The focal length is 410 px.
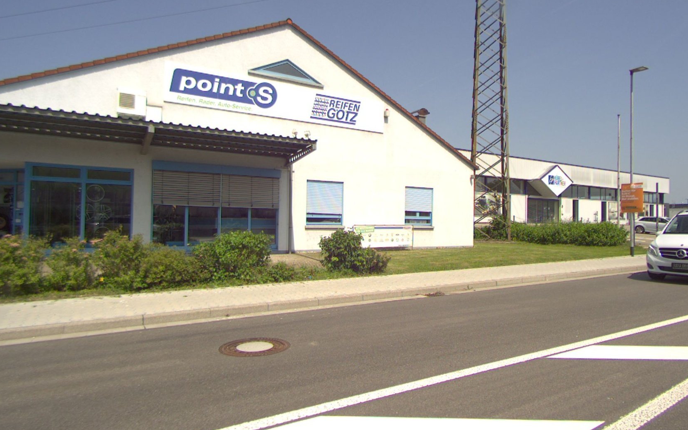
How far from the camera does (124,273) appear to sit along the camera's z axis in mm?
7845

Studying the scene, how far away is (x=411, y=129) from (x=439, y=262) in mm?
8200

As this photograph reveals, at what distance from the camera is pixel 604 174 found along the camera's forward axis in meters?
50.1

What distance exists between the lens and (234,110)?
583 inches

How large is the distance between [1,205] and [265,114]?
1051 cm

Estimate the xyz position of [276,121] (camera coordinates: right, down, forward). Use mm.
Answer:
(-2611, -3445, 15623)

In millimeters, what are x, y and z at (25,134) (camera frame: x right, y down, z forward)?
(-9177, -2233, 11677)

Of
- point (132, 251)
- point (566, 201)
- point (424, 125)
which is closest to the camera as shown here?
point (132, 251)

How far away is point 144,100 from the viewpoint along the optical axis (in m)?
13.3

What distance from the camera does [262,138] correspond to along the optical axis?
13.6 m

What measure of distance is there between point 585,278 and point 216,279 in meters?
9.39

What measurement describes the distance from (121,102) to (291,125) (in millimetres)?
5930

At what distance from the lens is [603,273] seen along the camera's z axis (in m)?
11.9

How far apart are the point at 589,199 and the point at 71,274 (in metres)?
54.5

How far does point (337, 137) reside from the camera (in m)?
17.0

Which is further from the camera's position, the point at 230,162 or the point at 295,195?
the point at 295,195

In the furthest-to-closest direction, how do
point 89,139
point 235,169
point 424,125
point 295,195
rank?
point 424,125
point 295,195
point 235,169
point 89,139

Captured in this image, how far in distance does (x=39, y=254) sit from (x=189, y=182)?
6.58 meters

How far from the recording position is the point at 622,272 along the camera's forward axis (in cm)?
1205

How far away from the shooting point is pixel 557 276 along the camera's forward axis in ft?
37.3

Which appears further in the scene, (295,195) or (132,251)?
(295,195)

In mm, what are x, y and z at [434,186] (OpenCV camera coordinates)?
(4368, -1330, 19778)

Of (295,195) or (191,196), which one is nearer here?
(191,196)
